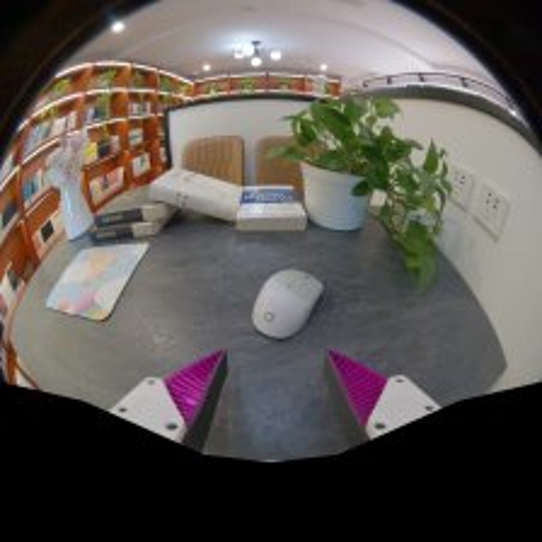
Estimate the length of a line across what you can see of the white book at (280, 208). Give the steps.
Real size ≈ 13.6 cm
Endpoints: (240, 208), (303, 208)
Size in the image = 303 - 240 = 63 px
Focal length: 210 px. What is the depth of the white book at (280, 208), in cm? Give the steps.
Distance from the camera = focal length · real size / size in the image = 210 · 13.6 / 63 = 45.3 cm
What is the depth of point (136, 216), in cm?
39.9
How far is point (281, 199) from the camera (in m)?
0.482
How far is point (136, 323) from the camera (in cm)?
23.8
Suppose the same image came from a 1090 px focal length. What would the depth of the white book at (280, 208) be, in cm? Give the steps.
Distance from the camera = focal length · real size / size in the image = 1090 · 13.6 / 63 = 235.3 cm
